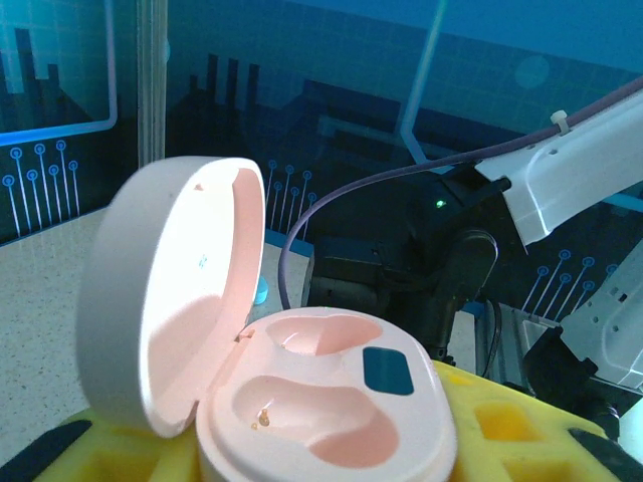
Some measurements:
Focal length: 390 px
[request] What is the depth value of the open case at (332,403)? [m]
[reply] 0.070
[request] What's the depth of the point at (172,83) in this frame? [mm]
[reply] 763
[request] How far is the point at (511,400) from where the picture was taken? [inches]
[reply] 2.9
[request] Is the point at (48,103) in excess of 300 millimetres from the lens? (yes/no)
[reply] Yes.
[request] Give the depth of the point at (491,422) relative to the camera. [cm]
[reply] 7.3
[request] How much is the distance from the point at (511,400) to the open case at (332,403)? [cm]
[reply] 3.5
